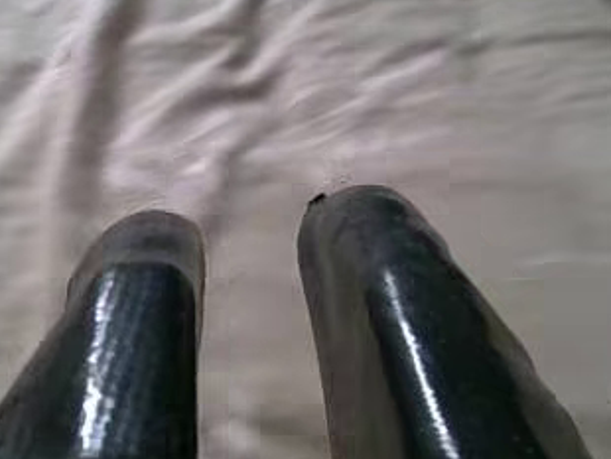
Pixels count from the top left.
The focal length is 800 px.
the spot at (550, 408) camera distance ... 0.07 meters
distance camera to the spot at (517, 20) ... 0.55 meters
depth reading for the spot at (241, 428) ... 0.31 meters
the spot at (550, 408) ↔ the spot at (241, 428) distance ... 0.25 meters
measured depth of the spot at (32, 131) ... 0.44 meters
